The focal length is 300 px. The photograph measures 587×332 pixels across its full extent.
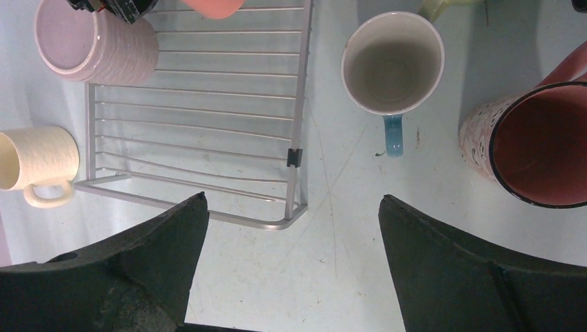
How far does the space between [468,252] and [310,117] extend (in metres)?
0.309

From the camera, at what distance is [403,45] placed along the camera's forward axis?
0.286 metres

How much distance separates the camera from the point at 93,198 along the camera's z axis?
51.0 cm

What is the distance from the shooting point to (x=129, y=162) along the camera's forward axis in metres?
0.474

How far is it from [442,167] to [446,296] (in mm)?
283

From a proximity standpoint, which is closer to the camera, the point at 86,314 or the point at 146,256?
the point at 86,314

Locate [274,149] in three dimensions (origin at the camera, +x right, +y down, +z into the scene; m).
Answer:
(-0.029, -0.023, 0.396)

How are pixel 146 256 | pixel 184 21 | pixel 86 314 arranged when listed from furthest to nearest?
pixel 184 21
pixel 146 256
pixel 86 314

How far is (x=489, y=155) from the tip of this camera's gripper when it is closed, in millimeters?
161

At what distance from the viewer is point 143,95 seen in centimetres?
44.8

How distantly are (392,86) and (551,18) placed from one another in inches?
6.19

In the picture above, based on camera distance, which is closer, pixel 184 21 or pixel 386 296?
pixel 386 296

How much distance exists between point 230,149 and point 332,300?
0.249 metres

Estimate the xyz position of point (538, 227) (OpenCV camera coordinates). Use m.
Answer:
(0.260, 0.066, 0.316)

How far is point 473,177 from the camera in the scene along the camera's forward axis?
1.078ft

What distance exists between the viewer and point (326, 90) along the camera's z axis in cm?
36.4

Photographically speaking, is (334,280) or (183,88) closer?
(334,280)

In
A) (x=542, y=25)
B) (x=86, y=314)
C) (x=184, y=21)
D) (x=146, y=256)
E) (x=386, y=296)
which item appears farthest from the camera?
(x=184, y=21)

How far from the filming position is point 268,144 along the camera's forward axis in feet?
1.304

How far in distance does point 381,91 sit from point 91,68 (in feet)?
1.025

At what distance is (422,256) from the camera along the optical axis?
0.325ft

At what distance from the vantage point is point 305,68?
30.3 cm

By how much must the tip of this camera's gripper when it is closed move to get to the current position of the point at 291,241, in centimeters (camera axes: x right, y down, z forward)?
(-0.5, 8.6, 25.8)

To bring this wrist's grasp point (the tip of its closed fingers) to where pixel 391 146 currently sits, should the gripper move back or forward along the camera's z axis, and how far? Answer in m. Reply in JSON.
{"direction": "forward", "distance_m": 0.116}

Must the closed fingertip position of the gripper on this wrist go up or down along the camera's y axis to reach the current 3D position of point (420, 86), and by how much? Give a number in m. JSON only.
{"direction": "up", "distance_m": 0.090}

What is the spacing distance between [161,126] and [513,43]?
1.483 feet

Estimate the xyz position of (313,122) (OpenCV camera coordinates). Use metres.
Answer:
(0.022, -0.055, 0.374)
